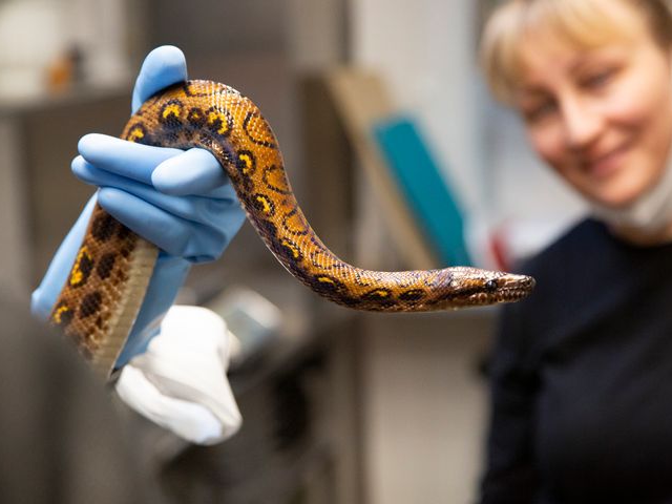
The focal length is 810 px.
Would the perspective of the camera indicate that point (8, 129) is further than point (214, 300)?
No

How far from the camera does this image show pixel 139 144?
1.81ft

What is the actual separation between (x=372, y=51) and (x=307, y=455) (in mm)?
1229

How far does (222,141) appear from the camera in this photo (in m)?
0.53

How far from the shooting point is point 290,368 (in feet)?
6.31

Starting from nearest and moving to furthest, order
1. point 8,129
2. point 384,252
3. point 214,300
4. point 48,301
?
1. point 48,301
2. point 8,129
3. point 214,300
4. point 384,252

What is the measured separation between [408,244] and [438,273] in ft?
5.02

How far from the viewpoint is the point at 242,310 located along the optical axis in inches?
71.1

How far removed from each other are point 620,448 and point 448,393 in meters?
1.58

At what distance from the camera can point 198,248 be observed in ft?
2.10

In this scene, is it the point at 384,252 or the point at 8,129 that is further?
the point at 384,252

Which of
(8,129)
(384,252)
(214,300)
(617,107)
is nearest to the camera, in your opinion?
(617,107)

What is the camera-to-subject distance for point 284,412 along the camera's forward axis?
6.26 ft

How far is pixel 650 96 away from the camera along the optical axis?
1.01 meters

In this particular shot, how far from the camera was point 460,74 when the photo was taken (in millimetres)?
2528

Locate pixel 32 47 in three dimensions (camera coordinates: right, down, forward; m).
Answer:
(-0.56, -0.37, 1.49)

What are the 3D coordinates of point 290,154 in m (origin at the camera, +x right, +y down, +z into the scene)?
(-0.11, -0.23, 1.95)

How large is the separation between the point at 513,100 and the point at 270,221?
72cm

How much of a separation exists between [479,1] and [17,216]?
157cm

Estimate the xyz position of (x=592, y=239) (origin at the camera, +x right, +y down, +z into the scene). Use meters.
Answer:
(0.36, -0.02, 1.15)

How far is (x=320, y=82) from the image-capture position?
2201 millimetres

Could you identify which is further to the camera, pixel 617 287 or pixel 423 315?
pixel 423 315

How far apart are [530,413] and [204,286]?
81 cm
